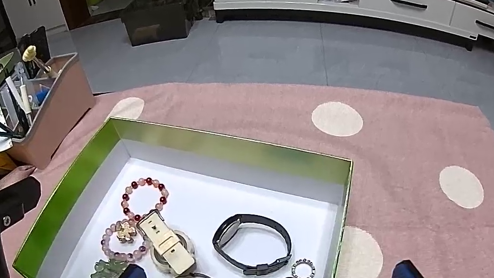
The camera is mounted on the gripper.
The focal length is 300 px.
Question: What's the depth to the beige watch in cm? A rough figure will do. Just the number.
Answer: 24

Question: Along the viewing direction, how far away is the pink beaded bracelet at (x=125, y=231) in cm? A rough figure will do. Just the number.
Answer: 29

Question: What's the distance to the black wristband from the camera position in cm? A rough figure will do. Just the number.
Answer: 28

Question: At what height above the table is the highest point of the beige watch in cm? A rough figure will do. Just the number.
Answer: 6

